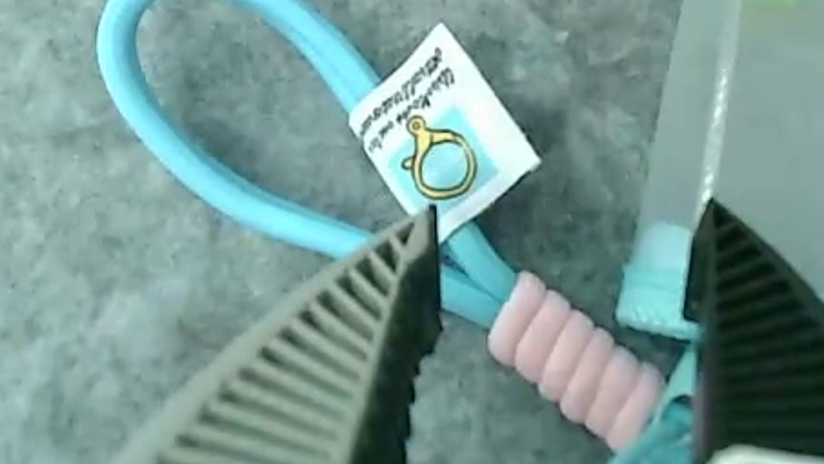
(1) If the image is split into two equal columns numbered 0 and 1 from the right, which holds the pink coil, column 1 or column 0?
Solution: column 0
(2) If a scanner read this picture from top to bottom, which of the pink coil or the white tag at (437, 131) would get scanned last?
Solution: the pink coil
